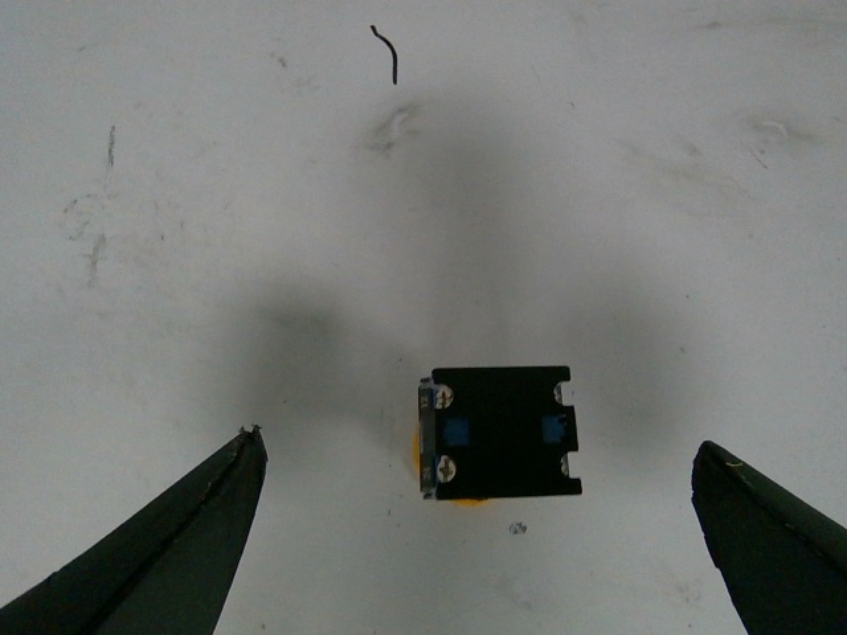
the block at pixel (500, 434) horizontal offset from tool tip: 8 millimetres to the right
